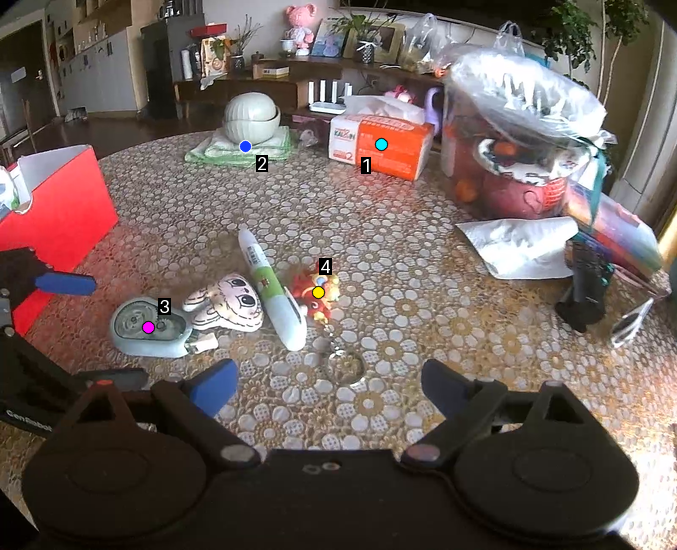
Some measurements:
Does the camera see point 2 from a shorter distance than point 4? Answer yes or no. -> no
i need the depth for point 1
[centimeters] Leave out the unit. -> 37.9
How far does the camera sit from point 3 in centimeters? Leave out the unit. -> 21.1
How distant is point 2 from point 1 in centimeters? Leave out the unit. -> 21.2
